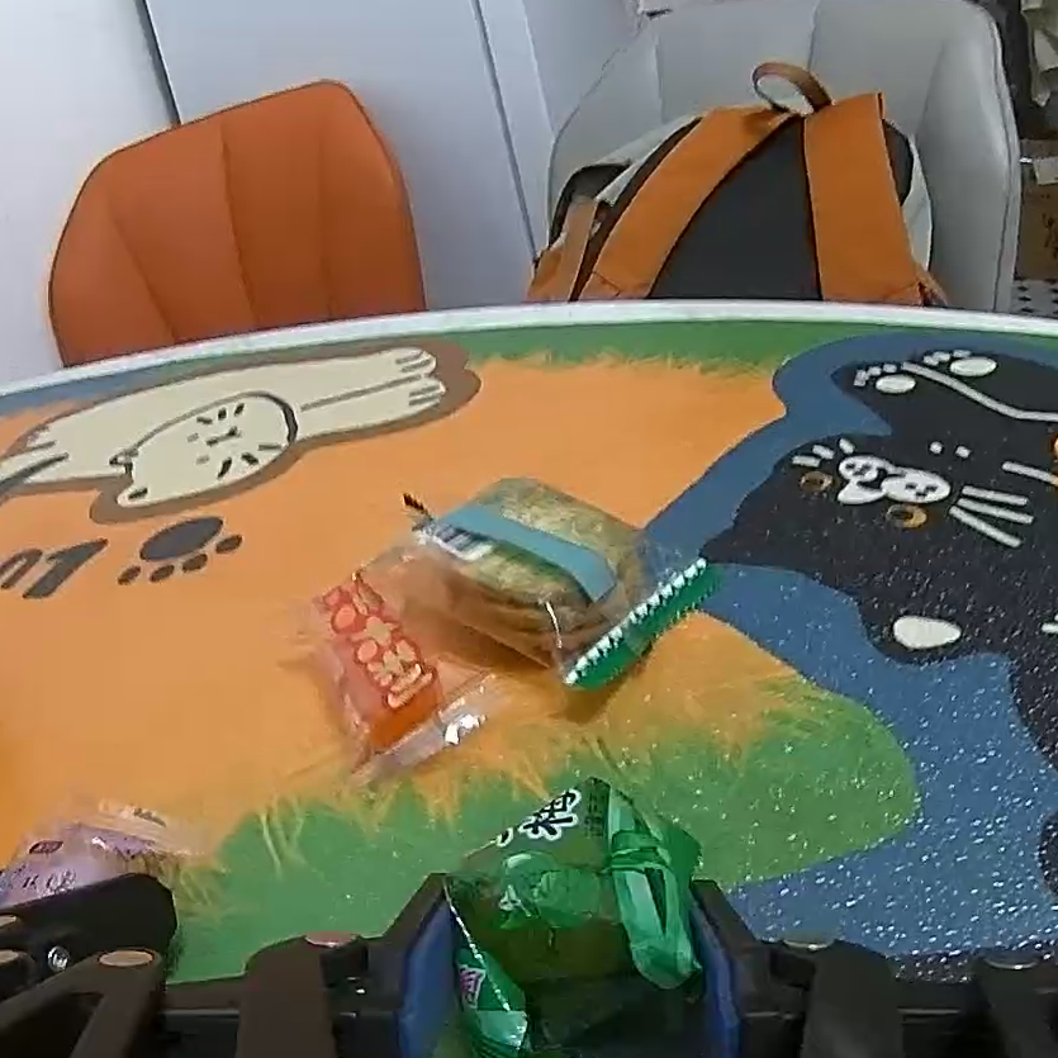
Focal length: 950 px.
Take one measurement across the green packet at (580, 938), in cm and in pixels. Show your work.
Real size ≈ 3.2 cm
Edge pixels: (515, 825), (623, 1013)
Apparent size = √((623 − 515)² + (1013 − 825)²) = 217 px
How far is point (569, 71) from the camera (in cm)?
100.6
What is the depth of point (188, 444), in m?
0.437
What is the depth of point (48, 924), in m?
0.145
